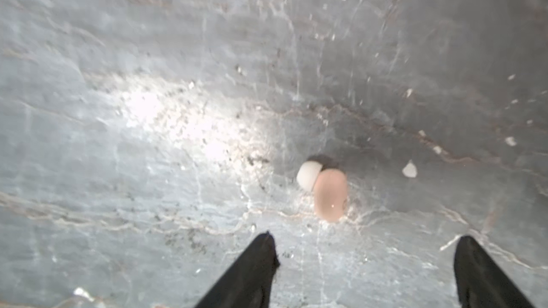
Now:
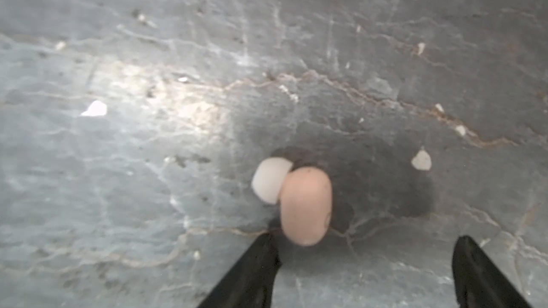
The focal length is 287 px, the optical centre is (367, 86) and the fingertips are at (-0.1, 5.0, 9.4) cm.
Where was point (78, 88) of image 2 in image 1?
[197, 110]
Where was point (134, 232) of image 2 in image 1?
[215, 208]
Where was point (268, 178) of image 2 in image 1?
[306, 175]
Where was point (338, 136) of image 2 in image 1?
[353, 149]
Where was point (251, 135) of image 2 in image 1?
[296, 146]
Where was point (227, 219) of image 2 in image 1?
[276, 203]
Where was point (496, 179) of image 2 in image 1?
[464, 187]
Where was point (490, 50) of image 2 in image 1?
[456, 95]
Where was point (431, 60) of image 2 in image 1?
[416, 101]
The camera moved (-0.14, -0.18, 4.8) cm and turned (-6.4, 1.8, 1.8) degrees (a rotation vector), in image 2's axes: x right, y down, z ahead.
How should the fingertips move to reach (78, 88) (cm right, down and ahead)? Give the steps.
In image 1: (197, 110)
Lens distortion: small
Corrected for the turn = (197, 110) rotated by (6.4, -1.8, -1.8) degrees = (186, 84)
Shift in x = 186 − 78 = 108 px
Pixels from centre = 186 − 367 = -181 px
Depth = (focal length × move right − pixels from centre × move ahead) ÷ shift = (287 × (-0.14) − (-181) × 4.8) ÷ 108 = (-40.18 − (-868.8)) ÷ 108 = 828.62 ÷ 108 = 7.7 cm
Right of the camera = (x − centre x) × depth ÷ focal length = (78 − 367) × 7.7 ÷ 287 = -7.8 cm
Down from the camera = (y − centre y) × depth ÷ focal length = (88 − 86) × 7.7 ÷ 287 = 0.1 cm
From the fingertips = (right, down, depth) − fingertips = (-7.8, 0.1, 7.7) − (-0.1, 5.0, 9.4) = (-7.7, -4.9, -1.7) cm
Between the fingers? no
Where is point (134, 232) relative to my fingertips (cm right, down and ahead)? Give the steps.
In image 1: (215, 208)
Lens distortion: small
Corrected for the turn = (215, 208) rotated by (6.4, -1.8, -1.8) degrees = (213, 178)
Shift in x = 213 − 134 = 79 px
Pixels from centre = 213 − 367 = -154 px
Depth = (focal length × move right − pixels from centre × move ahead) ÷ shift = (287 × (-0.14) − (-154) × 4.8) ÷ 79 = (-40.18 − (-739.2)) ÷ 79 = 699.02 ÷ 79 = 8.8 cm
Right of the camera ≈ -7.2 cm
Down from the camera ≈ 4.2 cm
From the fingertips = (right, down, depth) − fingertips = (-7.2, 4.2, 8.8) − (-0.1, 5.0, 9.4) = (-7.1, -0.8, -0.6) cm
Between the fingers? no
